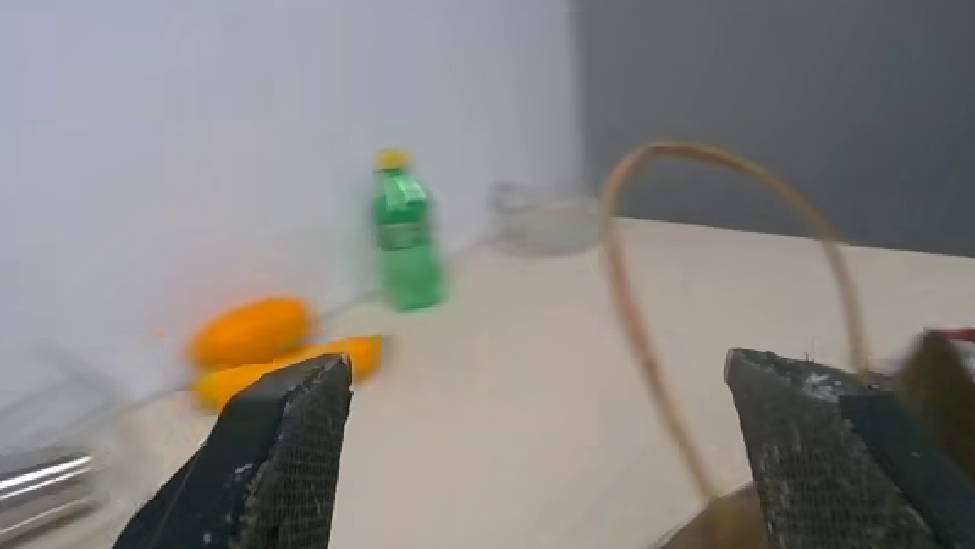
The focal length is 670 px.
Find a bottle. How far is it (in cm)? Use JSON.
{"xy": [412, 275], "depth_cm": 68.4}
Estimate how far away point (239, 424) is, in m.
0.07
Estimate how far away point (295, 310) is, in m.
0.62
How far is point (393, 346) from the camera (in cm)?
62.2
